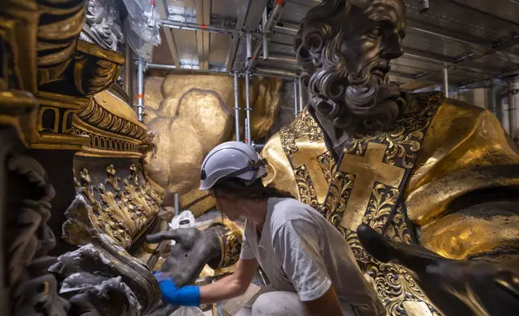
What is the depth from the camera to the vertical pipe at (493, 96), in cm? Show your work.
Edge pixels: (493, 78), (493, 112)
Physical span across the line of sight ≈ 29.5 cm
Apparent span = 112 - 78 = 34 px
Focal length ≈ 280 px
Distance = focal length × physical span / apparent span = 280 × 29.5 / 34 = 242.9 cm
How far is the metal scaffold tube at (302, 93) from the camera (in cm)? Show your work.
Edge pixels: (300, 78), (301, 110)
Physical span across the line of sight ≈ 29.8 cm
Apparent span = √((301 - 300)² + (110 - 78)²) = 32 px
Distance = focal length × physical span / apparent span = 280 × 29.8 / 32 = 260.8 cm
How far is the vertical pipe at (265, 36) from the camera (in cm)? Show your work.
Edge pixels: (264, 8), (265, 59)
Physical span across the line of sight ≈ 32.5 cm
Apparent span = √((265 - 264)² + (59 - 8)²) = 51 px
Distance = focal length × physical span / apparent span = 280 × 32.5 / 51 = 178.4 cm
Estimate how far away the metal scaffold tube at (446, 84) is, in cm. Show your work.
Edge pixels: (445, 67), (446, 97)
Physical span across the line of sight ≈ 23.2 cm
Apparent span = √((446 - 445)² + (97 - 67)²) = 30 px
Distance = focal length × physical span / apparent span = 280 × 23.2 / 30 = 216.5 cm
